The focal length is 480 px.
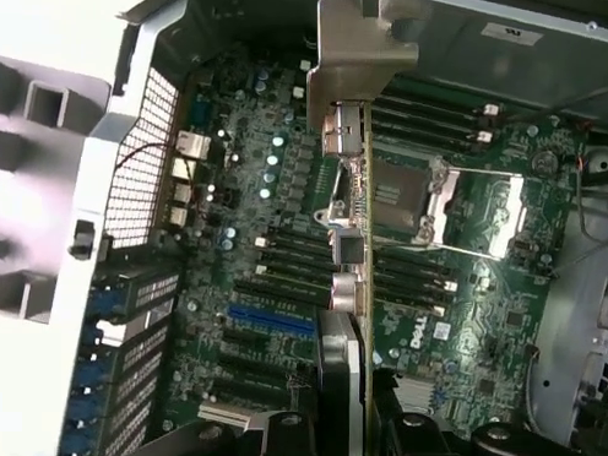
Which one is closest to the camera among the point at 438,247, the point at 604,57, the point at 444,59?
the point at 604,57

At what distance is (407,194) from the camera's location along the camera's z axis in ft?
1.230

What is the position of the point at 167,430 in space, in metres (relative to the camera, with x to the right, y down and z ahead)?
(-0.110, 0.164, 0.386)

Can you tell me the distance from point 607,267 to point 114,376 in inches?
14.86

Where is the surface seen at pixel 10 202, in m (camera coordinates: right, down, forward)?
(-0.244, -0.021, 0.404)

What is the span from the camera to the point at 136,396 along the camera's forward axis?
0.333 m

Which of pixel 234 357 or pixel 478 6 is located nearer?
pixel 478 6

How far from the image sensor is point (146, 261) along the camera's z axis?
0.330m

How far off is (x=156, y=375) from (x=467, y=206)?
0.904 feet

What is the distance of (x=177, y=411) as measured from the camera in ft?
1.269

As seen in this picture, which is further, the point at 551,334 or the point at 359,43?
the point at 551,334

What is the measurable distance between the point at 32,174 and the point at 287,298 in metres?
0.236

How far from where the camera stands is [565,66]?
0.930 ft

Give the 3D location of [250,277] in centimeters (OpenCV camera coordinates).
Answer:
(-4.2, 3.9, 38.1)

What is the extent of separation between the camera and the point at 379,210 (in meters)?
0.377

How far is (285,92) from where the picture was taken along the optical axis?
375mm

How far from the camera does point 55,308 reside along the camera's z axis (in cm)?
23.7

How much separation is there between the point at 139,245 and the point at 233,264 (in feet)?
0.258

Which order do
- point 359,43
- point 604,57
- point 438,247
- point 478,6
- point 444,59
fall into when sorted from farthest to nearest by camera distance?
point 438,247 > point 444,59 > point 604,57 > point 478,6 > point 359,43

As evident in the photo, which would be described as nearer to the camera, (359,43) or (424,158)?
(359,43)

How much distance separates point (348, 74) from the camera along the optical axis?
4.89 inches

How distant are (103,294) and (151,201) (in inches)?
3.49

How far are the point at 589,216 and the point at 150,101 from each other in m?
0.342
